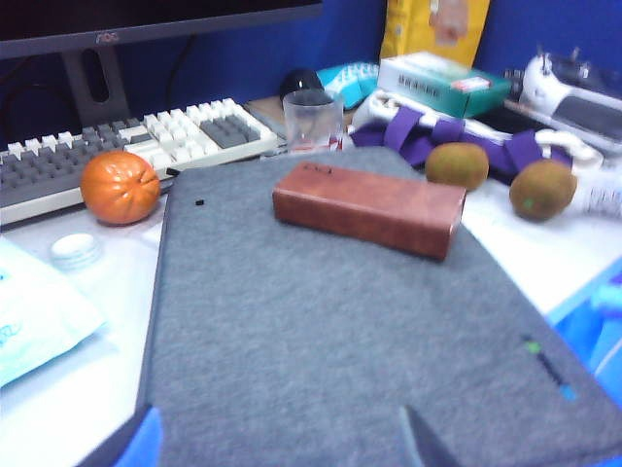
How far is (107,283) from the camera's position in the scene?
393mm

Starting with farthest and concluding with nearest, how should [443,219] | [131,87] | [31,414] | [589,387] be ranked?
[131,87] > [443,219] > [31,414] > [589,387]

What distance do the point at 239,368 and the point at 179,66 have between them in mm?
544

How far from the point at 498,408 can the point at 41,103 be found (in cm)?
64.9

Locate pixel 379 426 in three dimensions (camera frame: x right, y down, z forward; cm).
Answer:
(3.3, 10.5, 24.2)

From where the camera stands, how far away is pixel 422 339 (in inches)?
11.52

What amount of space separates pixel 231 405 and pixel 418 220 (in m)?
0.195

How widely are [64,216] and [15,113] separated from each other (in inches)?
8.09

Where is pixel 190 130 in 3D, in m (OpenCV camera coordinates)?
(-0.178, -0.143, 0.608)

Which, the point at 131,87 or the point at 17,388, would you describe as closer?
the point at 17,388

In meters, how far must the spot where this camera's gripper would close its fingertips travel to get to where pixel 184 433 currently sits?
0.172

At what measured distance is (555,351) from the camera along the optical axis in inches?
11.11

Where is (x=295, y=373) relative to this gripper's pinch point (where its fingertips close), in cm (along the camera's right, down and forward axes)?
(-0.5, 4.7, 17.6)

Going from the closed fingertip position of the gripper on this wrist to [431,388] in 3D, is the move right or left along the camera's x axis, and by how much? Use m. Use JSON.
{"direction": "right", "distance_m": 0.075}

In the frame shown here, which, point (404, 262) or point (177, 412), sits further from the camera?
point (404, 262)

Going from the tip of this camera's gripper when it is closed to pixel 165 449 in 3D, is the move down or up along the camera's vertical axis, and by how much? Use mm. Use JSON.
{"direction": "down", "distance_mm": 74}

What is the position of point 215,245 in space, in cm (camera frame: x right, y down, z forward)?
(-9.3, 1.0, 39.2)

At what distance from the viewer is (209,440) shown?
0.774ft

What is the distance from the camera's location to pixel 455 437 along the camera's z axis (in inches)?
9.25

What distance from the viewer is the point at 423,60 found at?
63.5cm

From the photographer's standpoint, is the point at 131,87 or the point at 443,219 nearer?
the point at 443,219

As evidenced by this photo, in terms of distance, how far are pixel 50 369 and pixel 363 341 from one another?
0.220 metres

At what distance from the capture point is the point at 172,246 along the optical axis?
0.392 m

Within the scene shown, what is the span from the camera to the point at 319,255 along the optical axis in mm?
372

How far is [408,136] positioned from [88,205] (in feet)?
1.261

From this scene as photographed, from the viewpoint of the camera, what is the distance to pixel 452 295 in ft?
1.073

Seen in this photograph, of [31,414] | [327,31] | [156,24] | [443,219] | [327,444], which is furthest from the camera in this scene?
[327,31]
